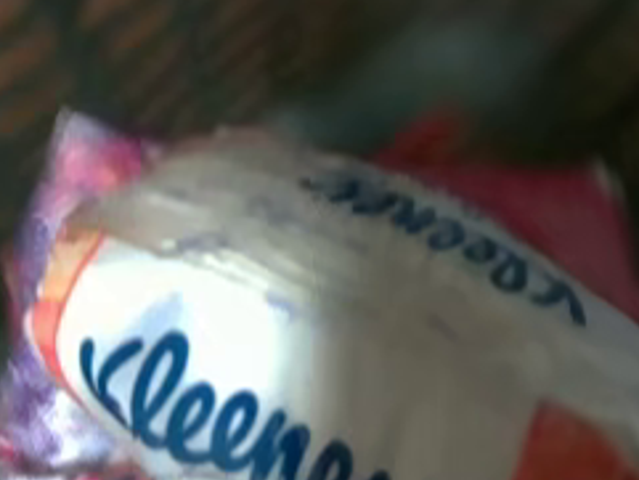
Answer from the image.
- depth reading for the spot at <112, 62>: 9.9 inches
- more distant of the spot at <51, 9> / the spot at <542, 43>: the spot at <542, 43>
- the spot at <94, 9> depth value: 8.9 inches
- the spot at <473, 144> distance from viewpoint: 15.2 inches
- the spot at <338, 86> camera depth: 15.0 inches
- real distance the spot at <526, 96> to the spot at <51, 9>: 9.5 inches
